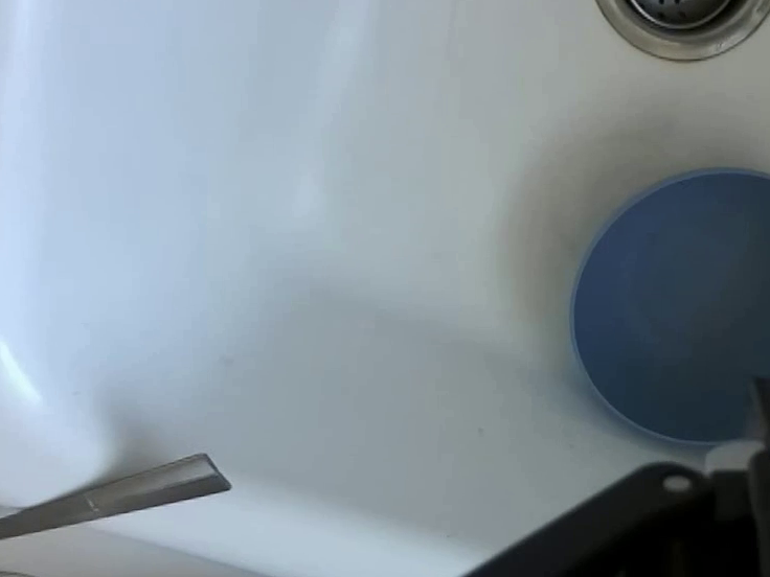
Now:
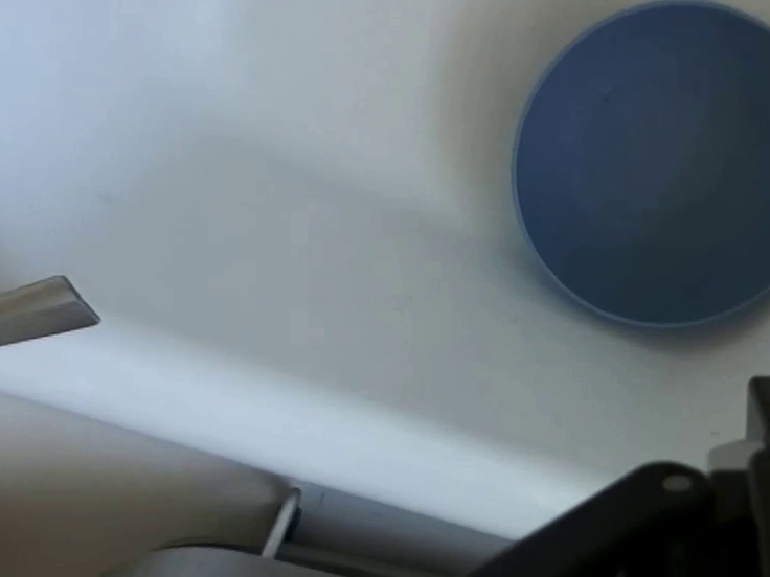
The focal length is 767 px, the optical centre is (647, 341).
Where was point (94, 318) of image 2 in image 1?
[227, 485]
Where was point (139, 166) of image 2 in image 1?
[253, 329]
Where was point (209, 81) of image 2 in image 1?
[308, 243]
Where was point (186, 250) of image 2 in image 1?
[294, 407]
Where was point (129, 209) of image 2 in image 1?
[246, 372]
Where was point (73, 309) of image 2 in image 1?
[211, 480]
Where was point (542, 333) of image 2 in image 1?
[599, 459]
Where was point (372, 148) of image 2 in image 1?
[446, 291]
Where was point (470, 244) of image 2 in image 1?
[532, 373]
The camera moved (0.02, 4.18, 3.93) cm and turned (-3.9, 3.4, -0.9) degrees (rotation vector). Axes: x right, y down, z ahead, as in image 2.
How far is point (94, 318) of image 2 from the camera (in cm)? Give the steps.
In image 1: (227, 485)
Lens distortion: small
With the camera's turn undone = (227, 485) rotated by (3.9, -3.4, 0.9) degrees = (169, 429)
Disparity in y = 429 - 318 = 111 px
Pixels from centre = 429 - 341 = 88 px
Depth = (focal length * move down - pixels from centre * move ahead) / disparity = (767 * 4.18 - 88 * 3.93) / 111 = (3206.06 - 345.84) / 111 = 2860.22 / 111 = 25.8 cm
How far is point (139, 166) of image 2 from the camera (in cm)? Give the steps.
In image 1: (253, 329)
Lens distortion: small
With the camera's turn undone = (253, 329) rotated by (3.9, -3.4, 0.9) degrees = (193, 269)
Disparity in y = 269 - 166 = 103 px
Pixels from centre = 269 - 341 = -72 px
Depth = (focal length * move down - pixels from centre * move ahead) / disparity = (767 * 4.18 - (-72) * 3.93) / 103 = (3206.06 - (-282.96)) / 103 = 3489.02 / 103 = 33.9 cm
